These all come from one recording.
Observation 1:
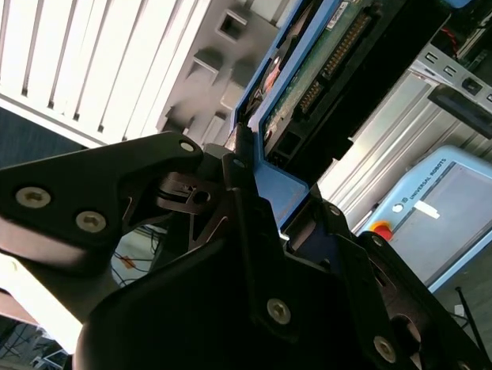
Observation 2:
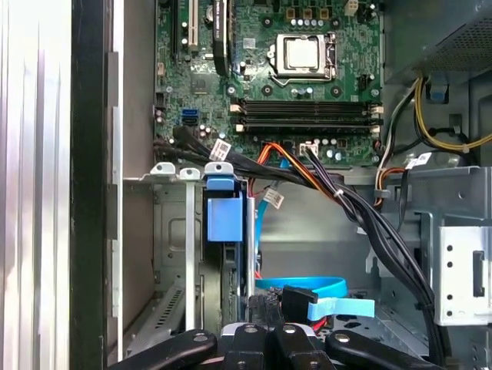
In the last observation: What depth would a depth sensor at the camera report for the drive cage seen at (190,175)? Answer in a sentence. I'd say 185 mm.
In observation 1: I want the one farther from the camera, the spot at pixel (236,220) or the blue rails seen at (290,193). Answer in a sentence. The blue rails seen at (290,193) lie farther out.
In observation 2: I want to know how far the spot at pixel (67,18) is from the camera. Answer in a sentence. The spot at pixel (67,18) sits about 339 mm away.
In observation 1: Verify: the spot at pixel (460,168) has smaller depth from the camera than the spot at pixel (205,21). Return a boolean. false
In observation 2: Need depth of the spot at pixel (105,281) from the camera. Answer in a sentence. That's 170 mm.
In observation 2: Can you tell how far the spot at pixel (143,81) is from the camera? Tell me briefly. Looks like 286 mm.
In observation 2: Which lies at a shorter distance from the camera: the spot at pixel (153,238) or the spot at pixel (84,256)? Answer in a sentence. The spot at pixel (84,256) sits closer.
